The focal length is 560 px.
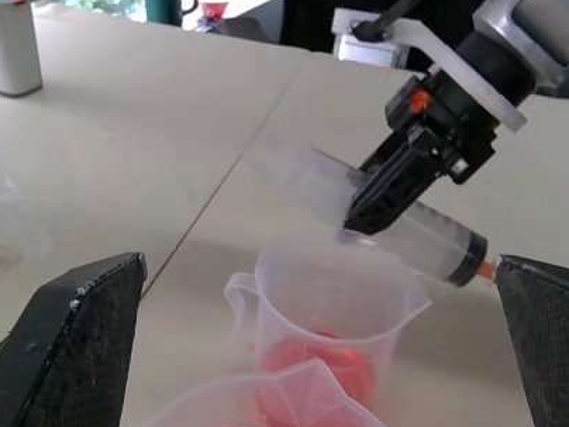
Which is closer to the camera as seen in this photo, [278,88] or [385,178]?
[385,178]

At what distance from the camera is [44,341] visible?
6.4 centimetres

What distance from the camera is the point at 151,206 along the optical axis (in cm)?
42.4

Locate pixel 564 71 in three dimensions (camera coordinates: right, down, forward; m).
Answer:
(0.141, -0.072, 0.288)

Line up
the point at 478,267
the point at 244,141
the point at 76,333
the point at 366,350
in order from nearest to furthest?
the point at 76,333, the point at 366,350, the point at 478,267, the point at 244,141

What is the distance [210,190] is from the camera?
17.72 inches

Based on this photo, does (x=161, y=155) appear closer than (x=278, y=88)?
Yes

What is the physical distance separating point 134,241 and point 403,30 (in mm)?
223

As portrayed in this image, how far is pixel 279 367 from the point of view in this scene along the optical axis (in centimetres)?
27.8

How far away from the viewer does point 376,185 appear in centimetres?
30.0

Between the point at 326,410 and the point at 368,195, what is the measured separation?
13.5cm

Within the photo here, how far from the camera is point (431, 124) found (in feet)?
0.960

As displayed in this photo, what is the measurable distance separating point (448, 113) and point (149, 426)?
205mm

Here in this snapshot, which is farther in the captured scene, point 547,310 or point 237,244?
point 237,244

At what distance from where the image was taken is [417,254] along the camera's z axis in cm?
32.3

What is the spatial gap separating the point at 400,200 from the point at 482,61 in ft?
0.265

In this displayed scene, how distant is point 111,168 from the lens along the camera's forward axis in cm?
45.9

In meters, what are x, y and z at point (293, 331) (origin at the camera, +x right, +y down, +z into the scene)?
(0.004, 0.054, 0.254)

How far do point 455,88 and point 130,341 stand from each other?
24.3cm

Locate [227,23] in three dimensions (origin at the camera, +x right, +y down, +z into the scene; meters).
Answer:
(-0.109, -0.358, 1.060)

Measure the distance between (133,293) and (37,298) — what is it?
0.87 inches

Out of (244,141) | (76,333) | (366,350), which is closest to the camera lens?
(76,333)

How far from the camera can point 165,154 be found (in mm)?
488
